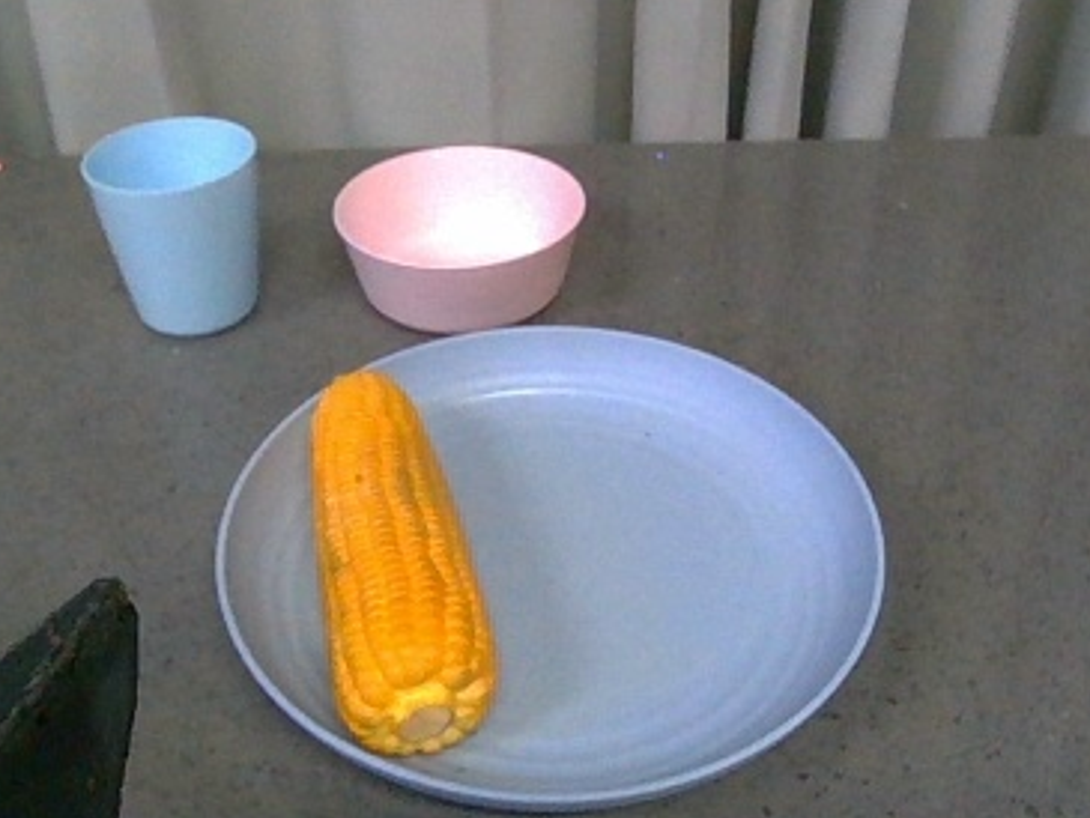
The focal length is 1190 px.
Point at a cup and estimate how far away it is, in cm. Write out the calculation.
Pixel: (198, 282)
Opposite edges: (167, 120), (177, 335)
Size in pixels = sqrt((177 - 167)^2 + (335 - 120)^2) = 215 px
Physical size ≈ 10.1 cm
Depth = focal length * physical size / size in pixels = 1190 * 10.1 / 215 = 55.9 cm
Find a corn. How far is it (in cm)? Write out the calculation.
Pixel: (410, 631)
Opposite edges: (322, 570), (470, 552)
Size in pixels = sqrt((470 - 322)^2 + (570 - 552)^2) = 149 px
Physical size ≈ 4.6 cm
Depth = focal length * physical size / size in pixels = 1190 * 4.6 / 149 = 36.7 cm
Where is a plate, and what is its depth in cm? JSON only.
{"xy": [676, 532], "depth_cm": 42.5}
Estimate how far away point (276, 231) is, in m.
0.624
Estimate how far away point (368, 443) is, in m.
0.404
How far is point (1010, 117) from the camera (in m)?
0.745
